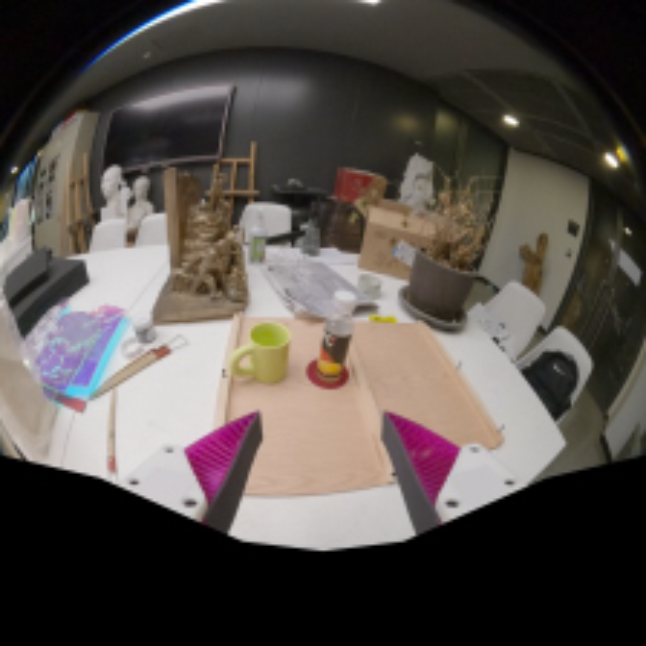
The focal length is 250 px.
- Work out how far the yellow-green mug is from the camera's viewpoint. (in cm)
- 42.5 cm.
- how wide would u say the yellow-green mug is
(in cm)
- 8.8 cm.
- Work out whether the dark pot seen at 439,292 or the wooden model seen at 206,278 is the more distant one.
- The dark pot.
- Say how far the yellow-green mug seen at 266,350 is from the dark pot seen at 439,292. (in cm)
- 55.4 cm.
